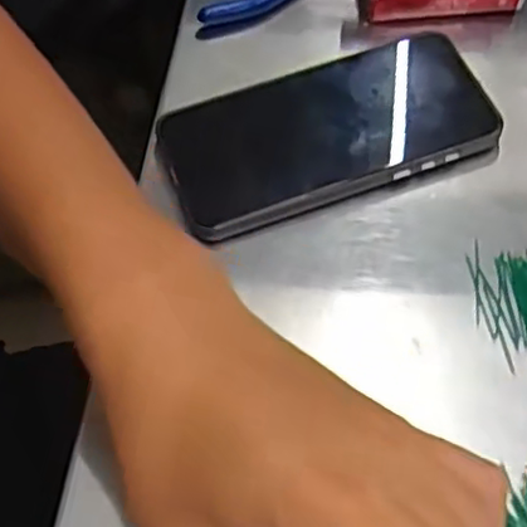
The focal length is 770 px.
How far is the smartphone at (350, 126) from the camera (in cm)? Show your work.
Edges: (168, 186), (480, 82)
Real size parallel to the image plane: about 16.8 cm
Apparent size = sqrt((480 - 168)^2 + (186 - 82)^2) = 329 px
Distance = focal length * real size / apparent size = 770 * 16.8 / 329 = 39.3 cm
